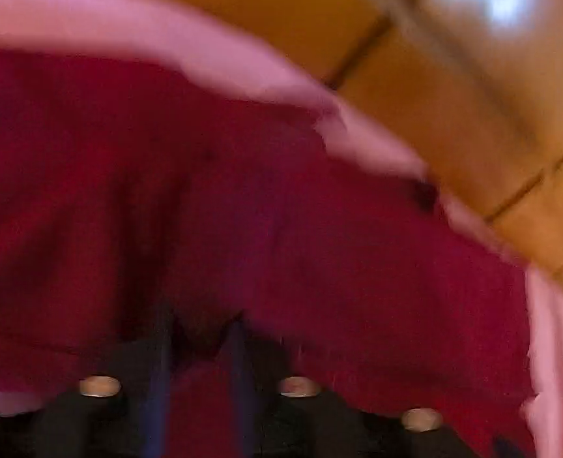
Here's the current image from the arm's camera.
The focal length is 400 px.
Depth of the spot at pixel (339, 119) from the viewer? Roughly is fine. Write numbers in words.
Forty centimetres
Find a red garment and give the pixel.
(85, 194)
